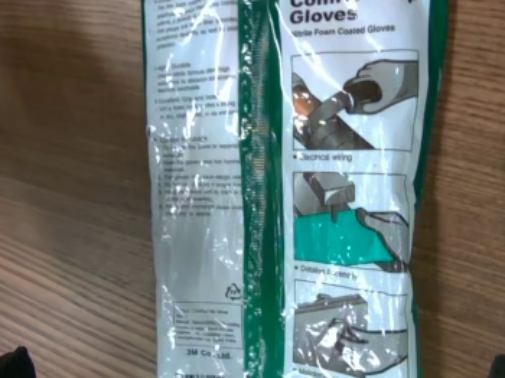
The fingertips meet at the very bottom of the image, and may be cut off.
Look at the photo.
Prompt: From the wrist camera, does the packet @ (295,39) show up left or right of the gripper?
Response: right

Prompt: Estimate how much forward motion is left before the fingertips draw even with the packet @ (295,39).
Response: 0.135 m

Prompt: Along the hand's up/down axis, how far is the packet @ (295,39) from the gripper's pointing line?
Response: up by 0.053 m

